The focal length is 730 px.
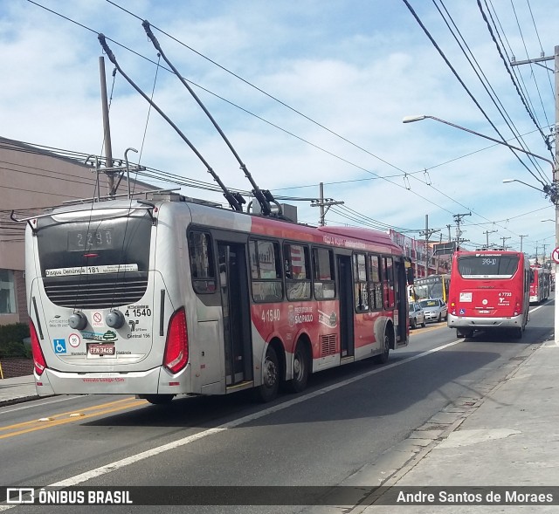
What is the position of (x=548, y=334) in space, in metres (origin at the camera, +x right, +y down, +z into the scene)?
(10.54, 3.05, 28.80)

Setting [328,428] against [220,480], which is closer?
[220,480]

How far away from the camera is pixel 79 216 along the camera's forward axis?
9992 mm

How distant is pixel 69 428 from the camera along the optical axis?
34.4 feet

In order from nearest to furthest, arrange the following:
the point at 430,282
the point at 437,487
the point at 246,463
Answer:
the point at 437,487 < the point at 246,463 < the point at 430,282

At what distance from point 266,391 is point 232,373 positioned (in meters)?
1.36

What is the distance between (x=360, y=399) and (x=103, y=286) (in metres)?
5.10

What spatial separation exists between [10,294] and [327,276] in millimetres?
19916

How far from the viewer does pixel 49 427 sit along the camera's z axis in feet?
35.2

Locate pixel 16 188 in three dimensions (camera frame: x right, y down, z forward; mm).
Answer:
(-10519, -2756, 29297)

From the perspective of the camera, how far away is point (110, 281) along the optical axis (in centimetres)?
973

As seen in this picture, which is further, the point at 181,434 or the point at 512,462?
the point at 181,434

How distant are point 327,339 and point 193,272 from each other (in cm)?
527

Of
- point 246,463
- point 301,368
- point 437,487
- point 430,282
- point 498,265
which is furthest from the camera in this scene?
point 430,282

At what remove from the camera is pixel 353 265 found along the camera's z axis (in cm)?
1612

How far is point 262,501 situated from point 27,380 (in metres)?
15.0

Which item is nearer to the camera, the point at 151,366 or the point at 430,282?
the point at 151,366

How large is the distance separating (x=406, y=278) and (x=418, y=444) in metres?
11.6

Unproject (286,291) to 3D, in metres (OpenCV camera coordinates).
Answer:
(0.11, 0.59, 12.61)

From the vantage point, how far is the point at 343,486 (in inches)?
275

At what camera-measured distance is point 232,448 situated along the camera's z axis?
8570mm

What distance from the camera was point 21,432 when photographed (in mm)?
10422

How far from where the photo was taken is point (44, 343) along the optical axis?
33.3 feet
